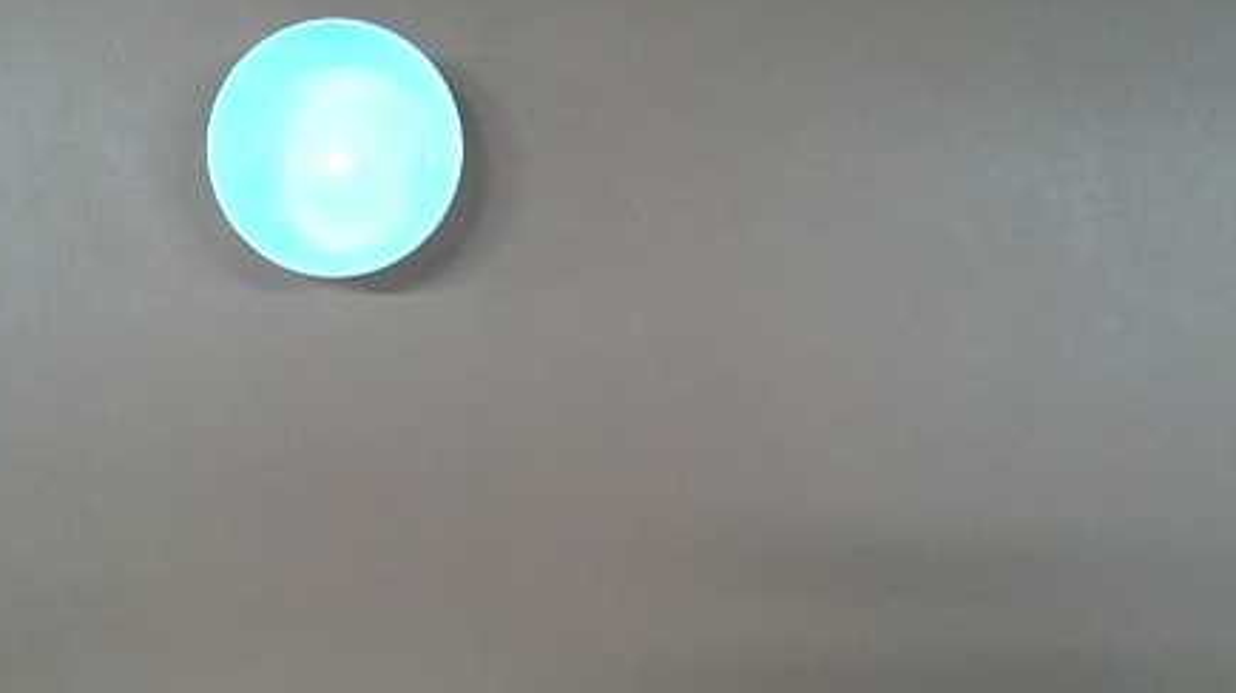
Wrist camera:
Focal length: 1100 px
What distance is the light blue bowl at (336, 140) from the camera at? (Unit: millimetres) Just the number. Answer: 552
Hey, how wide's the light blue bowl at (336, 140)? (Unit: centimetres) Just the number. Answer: 12.2
